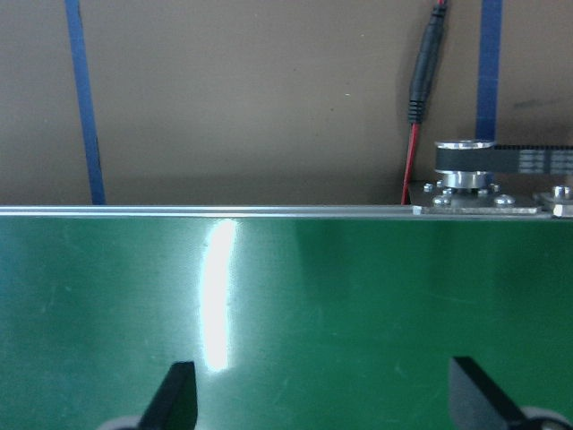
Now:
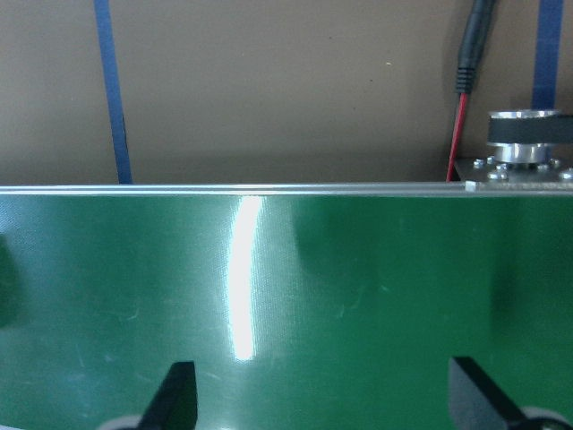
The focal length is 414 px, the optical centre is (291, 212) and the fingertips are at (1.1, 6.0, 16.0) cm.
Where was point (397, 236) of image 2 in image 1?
[356, 254]
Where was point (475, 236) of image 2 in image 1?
[424, 252]
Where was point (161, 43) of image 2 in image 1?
[134, 70]
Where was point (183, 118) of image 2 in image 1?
[155, 141]
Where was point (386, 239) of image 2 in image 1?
[348, 257]
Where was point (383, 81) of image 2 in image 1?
[343, 111]
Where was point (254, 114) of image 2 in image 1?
[225, 138]
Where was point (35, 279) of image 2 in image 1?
[12, 292]
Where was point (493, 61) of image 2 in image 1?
[441, 95]
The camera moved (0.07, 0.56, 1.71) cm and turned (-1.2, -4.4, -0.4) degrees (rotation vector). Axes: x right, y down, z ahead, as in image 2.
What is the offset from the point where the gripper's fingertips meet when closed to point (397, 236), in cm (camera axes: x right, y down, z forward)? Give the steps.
Match in image 1: (356, 254)
Lens distortion: small
Corrected for the turn = (356, 254) rotated by (1.2, 4.4, 0.4) degrees = (389, 246)
Parallax in y = 246 − 236 = 10 px
Pixels from centre = 246 − 212 = 34 px
Depth = (focal length × move down − pixels from centre × move ahead) ÷ parallax = (414 × 0.56 − 34 × 1.71) ÷ 10 = (231.84 − 58.14) ÷ 10 = 173.7 ÷ 10 = 17.4 cm
Right of the camera = (x − centre x) × depth ÷ focal length = (397 − 291) × 17.4 ÷ 414 = 4.5 cm
Down from the camera = (y − centre y) × depth ÷ focal length = (236 − 212) × 17.4 ÷ 414 = 1.0 cm
Offset = (right, down, depth) − fingertips = (4.5, 1.0, 17.4) − (1.1, 6.0, 16.0) = (3.4, -5.0, 1.4) cm
Would the fingertips close on that exact spot? no
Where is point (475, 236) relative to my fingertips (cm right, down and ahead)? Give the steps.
Match in image 1: (424, 252)
Lens distortion: small
Corrected for the turn = (424, 252) rotated by (1.2, 4.4, 0.4) degrees = (459, 245)
Parallax in x = 459 − 475 = -16 px
Pixels from centre = 459 − 291 = 168 px
Depth = (focal length × move right − pixels from centre × move ahead) ÷ parallax = (414 × 0.07 − 168 × 1.71) ÷ (-16) = (28.98 − 287.28) ÷ (-16) = -258.3 ÷ (-16) = 16.1 cm
Right of the camera = (x − centre x) × depth ÷ focal length = (475 − 291) × 16.1 ÷ 414 = 7.2 cm
Down from the camera = (y − centre y) × depth ÷ focal length = (236 − 212) × 16.1 ÷ 414 = 0.9 cm
Offset = (right, down, depth) − fingertips = (7.2, 0.9, 16.1) − (1.1, 6.0, 16.0) = (6.1, -5.1, 0.1) cm
Would the fingertips close on that exact spot? no
